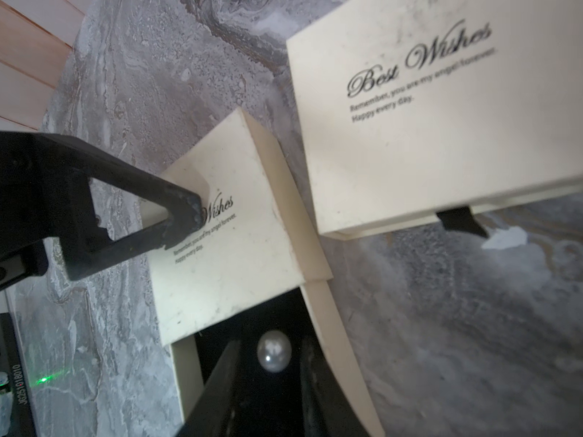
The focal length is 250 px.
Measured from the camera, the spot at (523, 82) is 7 cm away.
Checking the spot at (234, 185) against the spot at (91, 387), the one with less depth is the spot at (234, 185).
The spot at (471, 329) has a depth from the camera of 9 cm.
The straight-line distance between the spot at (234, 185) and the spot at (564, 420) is 13 cm.
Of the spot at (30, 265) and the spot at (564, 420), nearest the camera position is the spot at (564, 420).
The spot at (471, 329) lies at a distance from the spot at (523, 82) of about 8 cm.
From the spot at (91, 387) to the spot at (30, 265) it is 13 cm.
